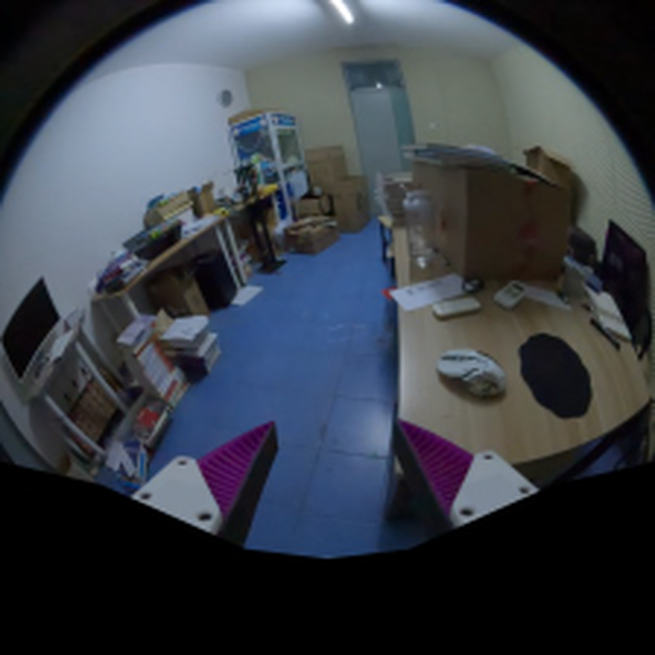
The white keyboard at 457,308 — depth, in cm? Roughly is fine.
Roughly 52 cm from the viewpoint.
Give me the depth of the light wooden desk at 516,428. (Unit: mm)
289 mm.
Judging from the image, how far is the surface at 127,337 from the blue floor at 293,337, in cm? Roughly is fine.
Somewhere around 107 cm.
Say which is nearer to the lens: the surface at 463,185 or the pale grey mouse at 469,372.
the pale grey mouse at 469,372
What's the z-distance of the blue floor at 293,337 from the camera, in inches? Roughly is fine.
Roughly 67 in from the viewpoint.
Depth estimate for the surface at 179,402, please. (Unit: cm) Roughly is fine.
The camera is 138 cm from the surface at 179,402.
